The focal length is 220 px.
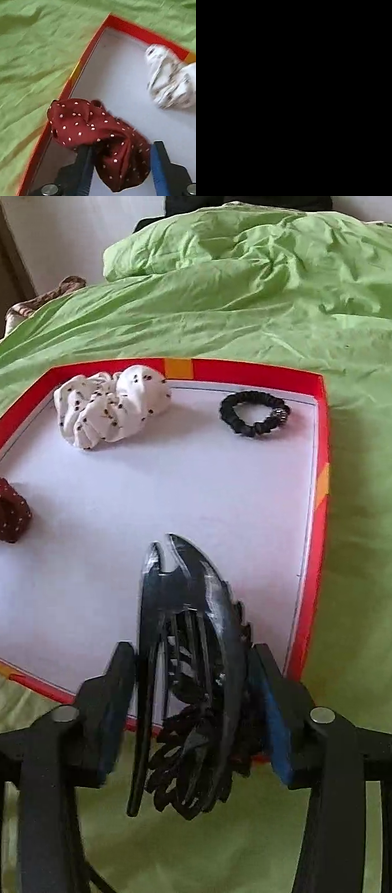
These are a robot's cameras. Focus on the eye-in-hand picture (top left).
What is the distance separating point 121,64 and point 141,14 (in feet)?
0.501

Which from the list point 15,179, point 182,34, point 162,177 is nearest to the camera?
point 162,177

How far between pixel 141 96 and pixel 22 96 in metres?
0.127

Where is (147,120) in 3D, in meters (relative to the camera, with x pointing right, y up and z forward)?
(0.052, -0.023, 0.224)

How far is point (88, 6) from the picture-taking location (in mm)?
323

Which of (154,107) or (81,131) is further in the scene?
(154,107)

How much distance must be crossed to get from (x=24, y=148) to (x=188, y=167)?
159mm

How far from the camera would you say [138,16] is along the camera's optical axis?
355 mm

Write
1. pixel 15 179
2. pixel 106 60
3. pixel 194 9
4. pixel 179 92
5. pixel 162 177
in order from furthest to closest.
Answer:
pixel 194 9, pixel 106 60, pixel 179 92, pixel 15 179, pixel 162 177

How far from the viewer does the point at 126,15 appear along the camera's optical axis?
1.114ft

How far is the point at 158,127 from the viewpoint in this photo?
223 mm

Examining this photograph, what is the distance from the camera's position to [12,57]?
22.3 centimetres

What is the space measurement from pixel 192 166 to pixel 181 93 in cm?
7.9

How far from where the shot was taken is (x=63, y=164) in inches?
6.69

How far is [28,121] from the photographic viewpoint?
18.8 centimetres

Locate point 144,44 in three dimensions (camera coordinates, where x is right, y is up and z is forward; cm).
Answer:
(6.6, 7.7, 30.0)

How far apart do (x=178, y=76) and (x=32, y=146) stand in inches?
6.58

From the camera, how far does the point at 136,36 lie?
29.6 cm

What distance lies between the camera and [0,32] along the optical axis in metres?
0.234

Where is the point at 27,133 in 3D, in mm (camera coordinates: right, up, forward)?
(-61, -30, 181)

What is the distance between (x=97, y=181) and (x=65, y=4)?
25.1cm

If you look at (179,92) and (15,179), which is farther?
(179,92)
